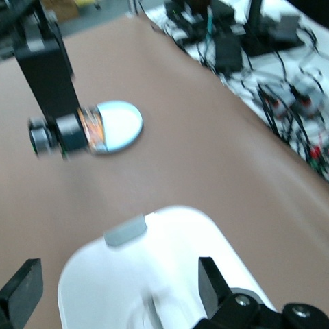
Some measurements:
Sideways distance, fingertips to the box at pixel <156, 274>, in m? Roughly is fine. 0.04 meters right.
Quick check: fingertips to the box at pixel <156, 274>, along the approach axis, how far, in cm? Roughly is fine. 17 centimeters.
